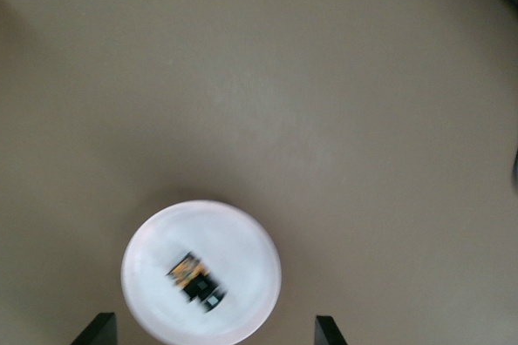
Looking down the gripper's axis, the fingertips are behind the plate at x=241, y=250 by 24 centimetres.
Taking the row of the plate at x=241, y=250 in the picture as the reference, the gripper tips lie below it.
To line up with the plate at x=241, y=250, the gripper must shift right.
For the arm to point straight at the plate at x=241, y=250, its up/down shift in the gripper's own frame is 3 centimetres down.
